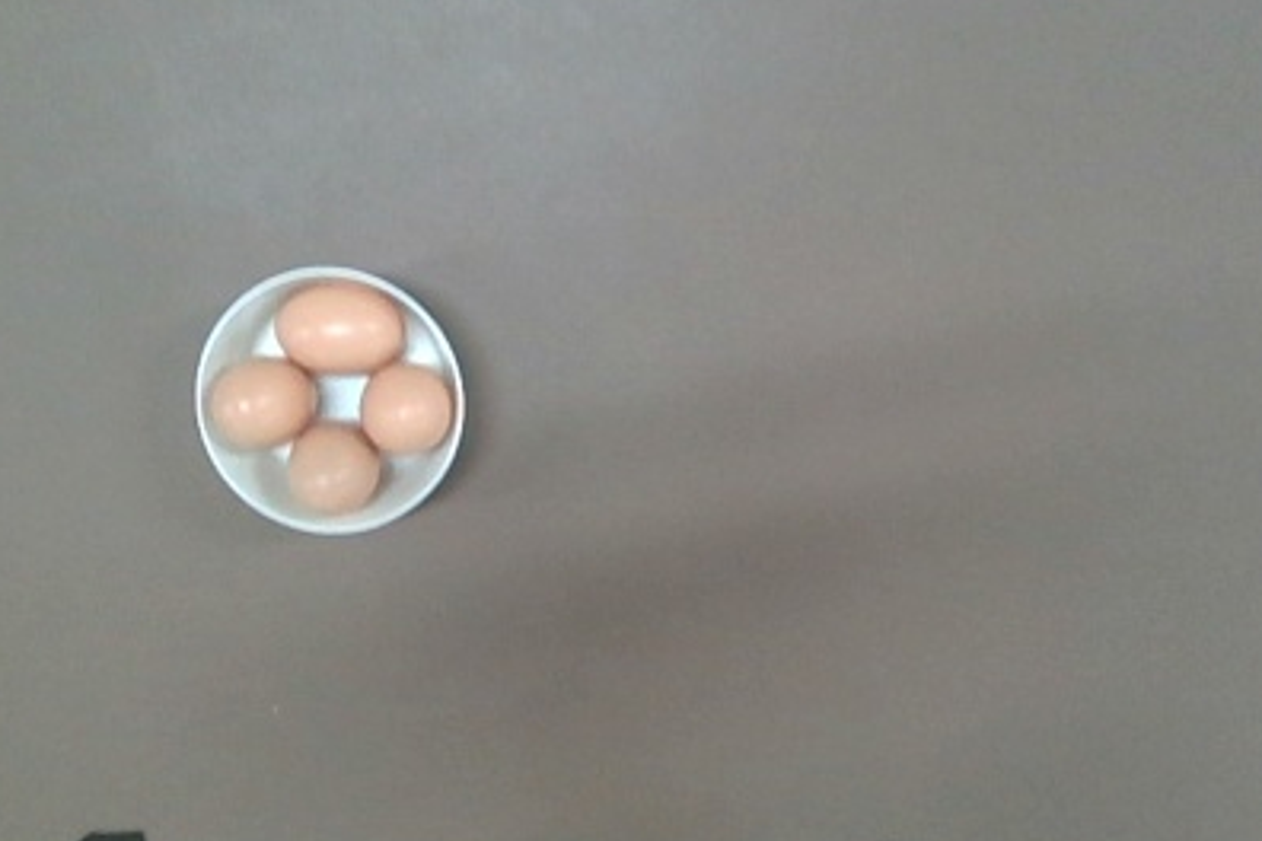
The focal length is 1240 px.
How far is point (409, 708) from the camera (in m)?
0.625
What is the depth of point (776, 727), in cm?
62.8
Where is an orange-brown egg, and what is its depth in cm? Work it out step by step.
Position in the image: (409, 402)
Edges: (361, 409), (450, 409)
Span in the image = 450 − 361 = 89 px
Real span ≈ 4.0 cm
Depth = focal length × real span / span in the image = 1240 × 4.0 / 89 = 55.7 cm
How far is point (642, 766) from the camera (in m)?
0.631
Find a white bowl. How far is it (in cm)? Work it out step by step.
Position in the image: (246, 336)
Edges: (329, 269), (329, 533)
Span in the image = 533 − 269 = 264 px
Real span ≈ 12.1 cm
Depth = focal length × real span / span in the image = 1240 × 12.1 / 264 = 56.8 cm
